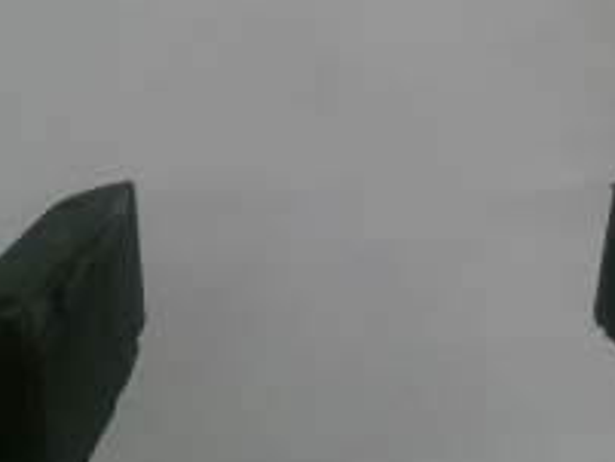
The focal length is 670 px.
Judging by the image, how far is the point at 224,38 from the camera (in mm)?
250

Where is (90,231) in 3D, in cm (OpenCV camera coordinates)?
(-2.6, 0.0, 8.0)

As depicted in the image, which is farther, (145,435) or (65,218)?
(145,435)

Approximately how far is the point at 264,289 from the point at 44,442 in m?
0.117

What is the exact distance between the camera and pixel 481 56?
268mm

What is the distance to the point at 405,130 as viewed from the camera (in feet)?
0.764

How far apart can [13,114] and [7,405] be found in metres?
0.166

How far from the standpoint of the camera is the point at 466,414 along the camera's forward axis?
0.554 feet

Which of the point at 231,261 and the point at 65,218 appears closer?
the point at 65,218

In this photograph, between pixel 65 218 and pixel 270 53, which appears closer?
pixel 65 218

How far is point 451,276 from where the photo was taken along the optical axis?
19.6 centimetres

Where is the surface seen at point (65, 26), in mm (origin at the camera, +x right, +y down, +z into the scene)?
(-89, -75, 240)

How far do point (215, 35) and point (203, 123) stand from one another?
0.050 meters

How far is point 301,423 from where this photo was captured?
0.528ft

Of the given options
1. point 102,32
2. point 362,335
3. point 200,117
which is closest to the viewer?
point 362,335

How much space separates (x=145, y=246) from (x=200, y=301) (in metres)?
0.024

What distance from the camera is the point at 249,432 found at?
0.517 ft

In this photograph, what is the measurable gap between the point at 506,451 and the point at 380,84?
0.139m

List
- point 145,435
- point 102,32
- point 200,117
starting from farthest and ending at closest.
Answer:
1. point 102,32
2. point 200,117
3. point 145,435

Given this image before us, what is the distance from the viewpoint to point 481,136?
23.7 cm

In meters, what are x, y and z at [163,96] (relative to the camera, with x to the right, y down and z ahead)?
(-0.049, -0.046, 0.225)

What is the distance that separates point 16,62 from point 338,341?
14.6cm

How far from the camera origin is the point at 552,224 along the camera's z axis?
0.215 metres
